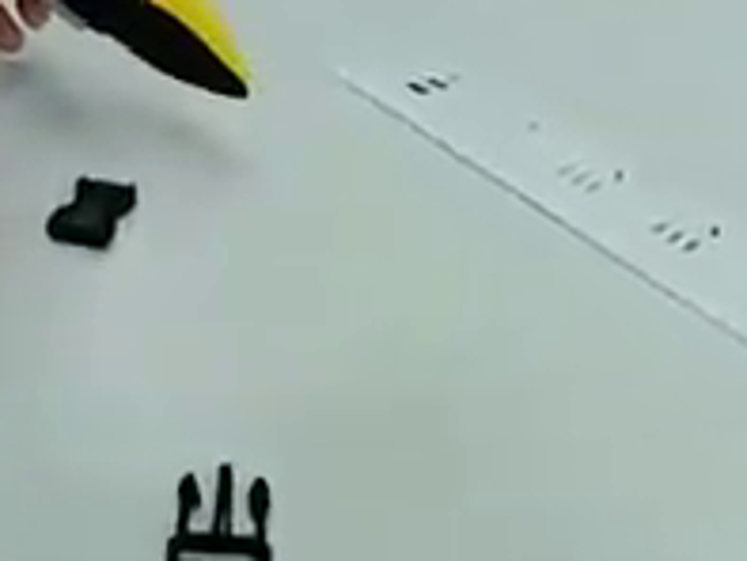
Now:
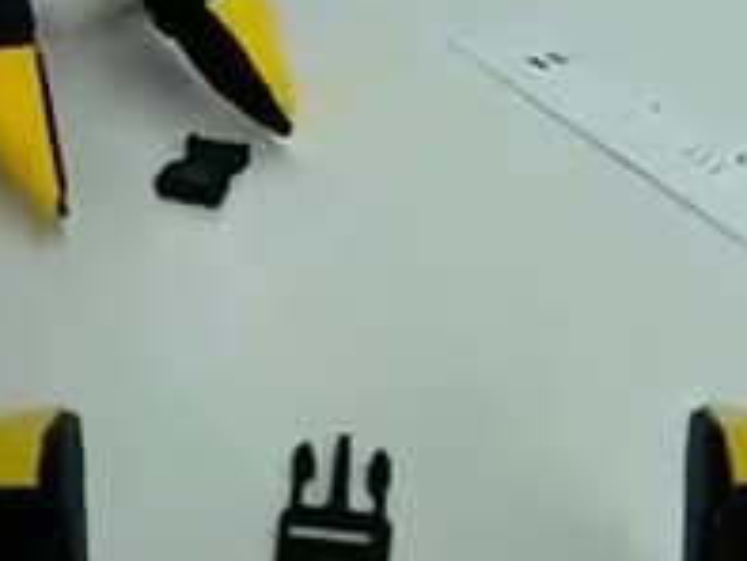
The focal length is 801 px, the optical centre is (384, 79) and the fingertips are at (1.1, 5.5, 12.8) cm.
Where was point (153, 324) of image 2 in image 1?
[48, 363]
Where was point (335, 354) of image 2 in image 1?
[219, 386]
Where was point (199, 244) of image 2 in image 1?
[88, 285]
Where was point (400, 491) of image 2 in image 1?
[280, 516]
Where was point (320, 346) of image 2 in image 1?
[203, 378]
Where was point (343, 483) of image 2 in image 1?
[226, 509]
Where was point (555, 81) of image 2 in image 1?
[434, 105]
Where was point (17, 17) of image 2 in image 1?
out of view
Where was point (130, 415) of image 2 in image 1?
[28, 448]
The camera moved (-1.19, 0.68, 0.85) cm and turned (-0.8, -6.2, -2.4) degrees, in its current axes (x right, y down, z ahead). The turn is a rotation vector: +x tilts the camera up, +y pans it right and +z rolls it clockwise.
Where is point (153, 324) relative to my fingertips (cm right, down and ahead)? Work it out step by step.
Match in image 1: (48, 363)
Lens distortion: too large to triangulate
Depth ≈ 17.5 cm
Right of the camera ≈ -5.4 cm
Down from the camera ≈ 5.7 cm
From the fingertips = (right, down, depth) − fingertips = (-5.4, 5.7, 17.5) − (1.1, 5.5, 12.8) = (-6.5, 0.2, 4.7) cm
Between the fingers? no
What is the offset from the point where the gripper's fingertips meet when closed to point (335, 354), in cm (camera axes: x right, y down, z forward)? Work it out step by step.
Match in image 1: (219, 386)
Lens distortion: too large to triangulate
Depth ≈ 17.1 cm
Right of the camera ≈ -1.1 cm
Down from the camera ≈ 6.1 cm
From the fingertips = (right, down, depth) − fingertips = (-1.1, 6.1, 17.1) − (1.1, 5.5, 12.8) = (-2.2, 0.6, 4.3) cm
Between the fingers? no
